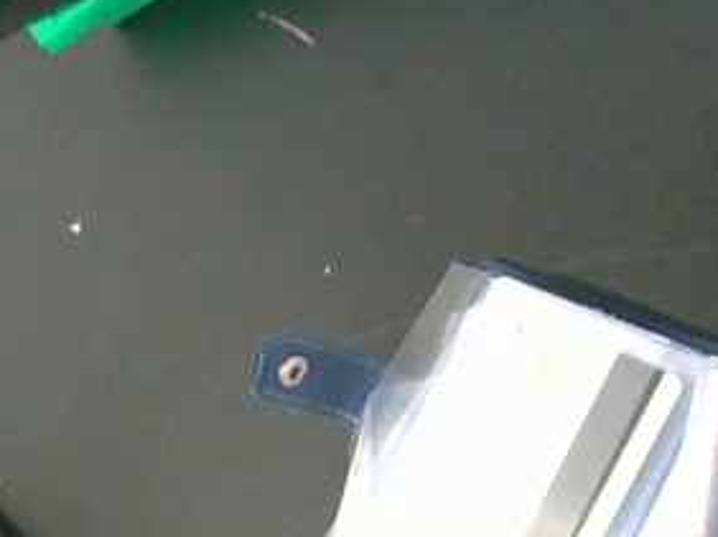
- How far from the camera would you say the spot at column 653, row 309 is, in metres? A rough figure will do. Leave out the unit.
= 0.26
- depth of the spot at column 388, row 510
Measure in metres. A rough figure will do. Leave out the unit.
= 0.26
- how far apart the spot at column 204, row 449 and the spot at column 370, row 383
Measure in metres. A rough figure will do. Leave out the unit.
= 0.08
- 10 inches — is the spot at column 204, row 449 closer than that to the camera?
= no
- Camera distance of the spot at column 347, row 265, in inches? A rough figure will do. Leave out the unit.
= 13
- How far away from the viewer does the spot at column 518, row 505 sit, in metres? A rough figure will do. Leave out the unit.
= 0.24
